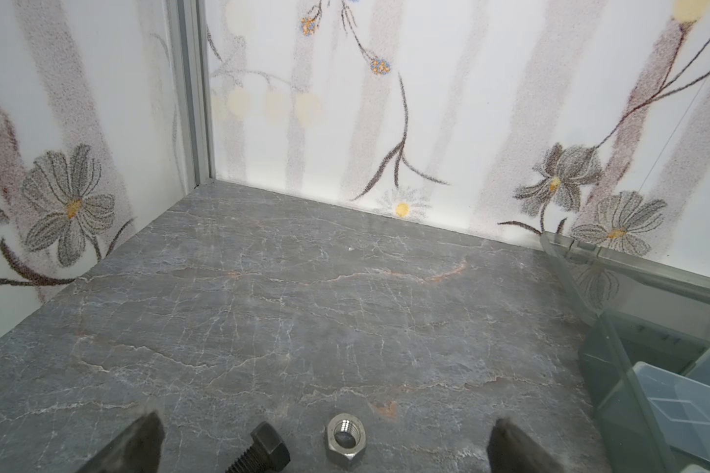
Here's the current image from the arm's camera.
Query: Is the silver nut slimmer than 4.3 centimetres?
Result: Yep
Query: Measured from the camera's view, what's the offset of the silver nut at x=344, y=427 from the black screw at x=266, y=456 in left/right, up/down and forward/back? Give it in centimetres. Round it. Count right and up and forward as positive.
Result: [4, 0, 3]
